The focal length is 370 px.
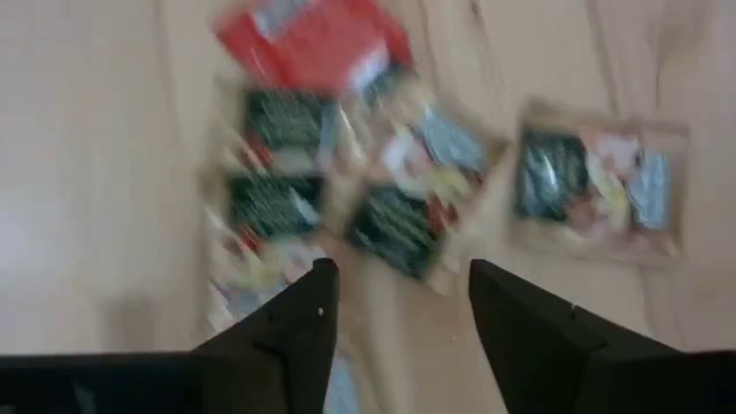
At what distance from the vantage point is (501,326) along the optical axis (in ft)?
0.277

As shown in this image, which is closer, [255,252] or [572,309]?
[572,309]

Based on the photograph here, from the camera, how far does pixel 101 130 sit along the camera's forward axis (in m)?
0.171

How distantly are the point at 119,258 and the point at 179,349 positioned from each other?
0.049 meters

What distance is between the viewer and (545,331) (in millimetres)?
68

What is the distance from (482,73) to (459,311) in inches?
4.33

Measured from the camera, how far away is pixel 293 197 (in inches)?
6.62

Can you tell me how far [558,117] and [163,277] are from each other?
0.195 meters

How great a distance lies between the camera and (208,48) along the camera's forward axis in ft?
0.570

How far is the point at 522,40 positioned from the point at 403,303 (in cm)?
13.4

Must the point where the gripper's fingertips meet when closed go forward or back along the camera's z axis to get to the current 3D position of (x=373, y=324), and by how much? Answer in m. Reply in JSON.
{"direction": "forward", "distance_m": 0.054}

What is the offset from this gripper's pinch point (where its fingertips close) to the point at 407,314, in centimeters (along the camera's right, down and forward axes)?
(0.6, 2.8, 5.5)

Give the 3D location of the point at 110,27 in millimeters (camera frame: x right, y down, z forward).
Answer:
(-122, -86, 174)

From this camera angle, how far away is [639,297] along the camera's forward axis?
0.166 m

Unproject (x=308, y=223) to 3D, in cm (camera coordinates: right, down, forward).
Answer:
(-2.7, 0.7, 16.7)

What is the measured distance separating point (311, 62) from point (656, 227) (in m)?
0.174

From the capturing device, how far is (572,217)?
16.8cm

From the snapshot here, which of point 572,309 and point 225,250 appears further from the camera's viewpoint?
point 225,250

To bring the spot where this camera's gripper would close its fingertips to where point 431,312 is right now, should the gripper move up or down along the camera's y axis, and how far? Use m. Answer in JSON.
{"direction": "down", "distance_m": 0.027}

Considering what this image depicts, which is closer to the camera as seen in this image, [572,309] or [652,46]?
[572,309]

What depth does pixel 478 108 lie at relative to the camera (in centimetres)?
17.2

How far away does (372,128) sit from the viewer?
0.171m

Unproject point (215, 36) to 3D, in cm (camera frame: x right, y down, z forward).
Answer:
(-7.2, -8.1, 17.4)

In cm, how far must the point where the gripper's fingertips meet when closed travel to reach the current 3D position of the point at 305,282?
3.3

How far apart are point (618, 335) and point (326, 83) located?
14.6 cm
